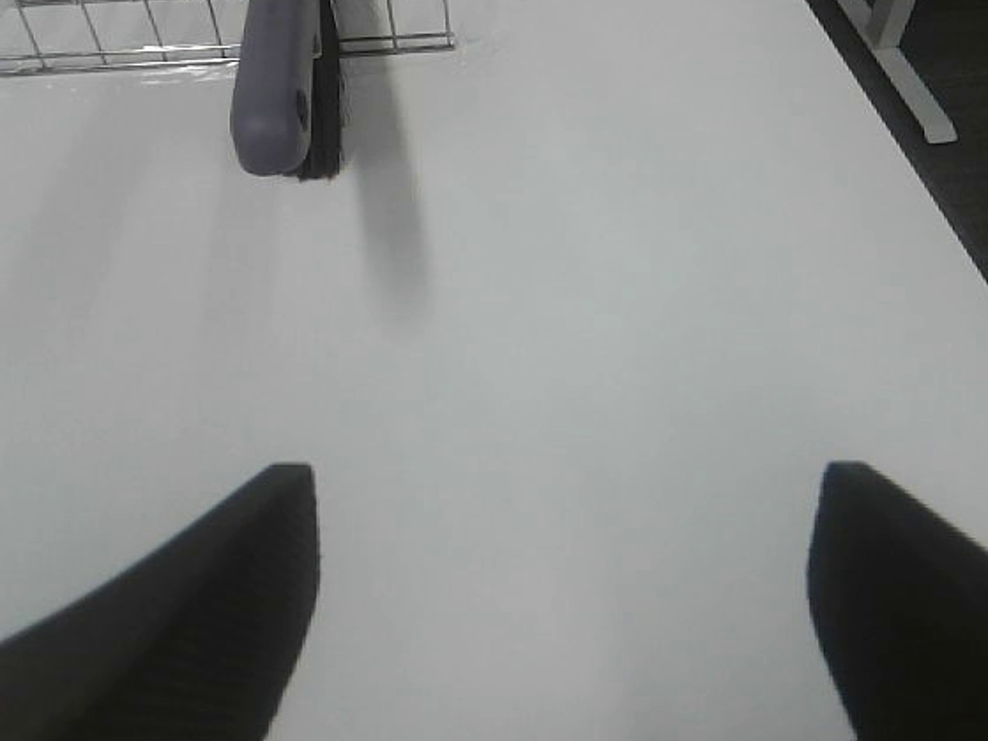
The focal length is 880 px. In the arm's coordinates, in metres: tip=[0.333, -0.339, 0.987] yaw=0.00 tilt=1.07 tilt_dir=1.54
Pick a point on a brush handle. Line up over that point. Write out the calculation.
Brush handle: pixel (280, 38)
Going straight down, the gripper lands: below the picture
Error right in the picture ≈ -0.107 m
Error up in the picture ≈ 0.269 m
Picture right, in the arm's axes = (cos(yaw), sin(yaw)) = (cos(0.00), sin(0.00)) = (1.000, 0.000)
Picture up, in the arm's axes = (-sin(yaw), cos(yaw)) = (0.000, 1.000)
Move = error right × picture right + error up × picture up = -0.107 × (1.000, 0.000) + 0.269 × (0.000, 1.000) = (-0.107, 0.269) m
Target = tip + move = (0.333, -0.339) + (-0.107, 0.269) = (0.226, -0.070) m
Length of the move = √((-0.107)² + 0.269²) = 0.289 m
Already lined up (within 0.02 m)? 0.289 ≥ 0.02, so no
